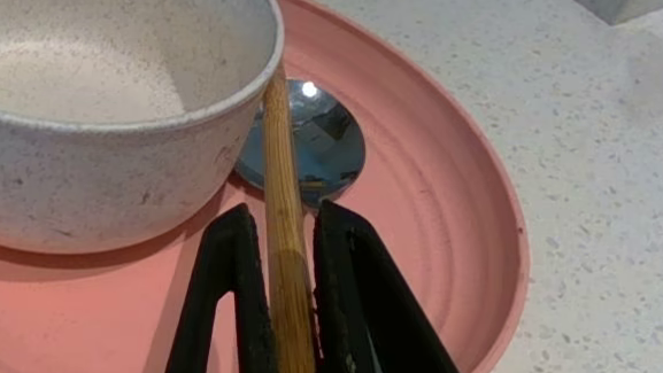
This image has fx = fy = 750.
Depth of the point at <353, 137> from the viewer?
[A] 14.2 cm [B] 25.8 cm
[B]
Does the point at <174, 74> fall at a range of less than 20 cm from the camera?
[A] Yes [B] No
[B]
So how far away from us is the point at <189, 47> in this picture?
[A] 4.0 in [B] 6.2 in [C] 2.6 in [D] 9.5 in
[D]
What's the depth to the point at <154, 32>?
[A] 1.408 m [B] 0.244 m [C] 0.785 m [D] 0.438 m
[B]
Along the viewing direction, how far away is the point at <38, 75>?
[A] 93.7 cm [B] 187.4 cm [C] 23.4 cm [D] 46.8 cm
[C]
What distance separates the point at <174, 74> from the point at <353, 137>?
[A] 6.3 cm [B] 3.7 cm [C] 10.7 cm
[A]
